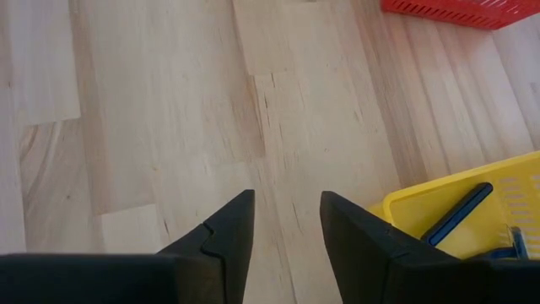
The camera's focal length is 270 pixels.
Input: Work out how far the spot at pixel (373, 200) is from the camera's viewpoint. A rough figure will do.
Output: ~23 centimetres
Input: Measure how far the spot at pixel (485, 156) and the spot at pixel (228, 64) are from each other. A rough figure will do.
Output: ~25 centimetres
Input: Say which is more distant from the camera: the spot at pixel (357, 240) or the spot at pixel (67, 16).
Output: The spot at pixel (67, 16)
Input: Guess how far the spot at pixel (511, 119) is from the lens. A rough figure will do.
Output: ~26 centimetres
